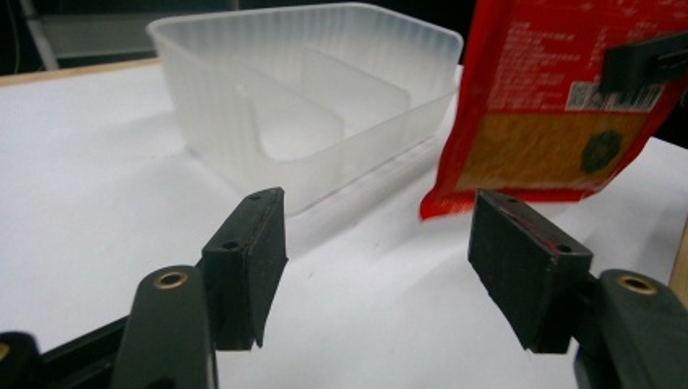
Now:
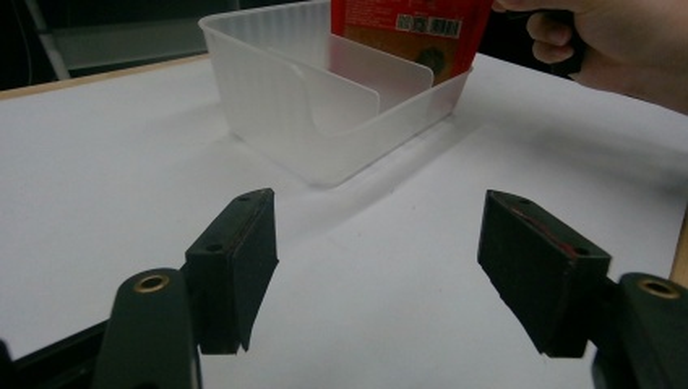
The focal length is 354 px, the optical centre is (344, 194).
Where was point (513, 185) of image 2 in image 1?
hidden
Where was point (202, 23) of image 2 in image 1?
[150, 28]
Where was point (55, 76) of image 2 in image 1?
[43, 65]
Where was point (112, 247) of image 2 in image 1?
[19, 279]
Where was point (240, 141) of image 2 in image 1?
[197, 156]
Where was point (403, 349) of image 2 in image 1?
out of view
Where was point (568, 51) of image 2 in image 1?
hidden
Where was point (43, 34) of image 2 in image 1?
[31, 20]
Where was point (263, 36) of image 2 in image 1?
[229, 43]
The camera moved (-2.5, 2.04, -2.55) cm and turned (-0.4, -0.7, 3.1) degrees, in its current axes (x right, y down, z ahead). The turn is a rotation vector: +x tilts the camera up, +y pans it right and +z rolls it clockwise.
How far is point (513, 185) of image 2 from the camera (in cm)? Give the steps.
In image 1: hidden, so can't triangulate
Depth ≈ 29.4 cm
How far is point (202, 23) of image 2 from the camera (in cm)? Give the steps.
In image 1: (150, 28)
Lens distortion: small
Corrected for the turn = (150, 28) rotated by (0.4, 0.7, -3.1) degrees = (146, 37)
Parallax in x = 146 - 202 = -56 px
Pixels from centre = 146 - 344 = -198 px
Depth = (focal length * move right - pixels from centre * move ahead) / parallax = (354 * (-2.5) - (-198) * (-2.55)) / (-56) = (-885 - 504.9) / (-56) = -1389.9 / (-56) = 24.8 cm
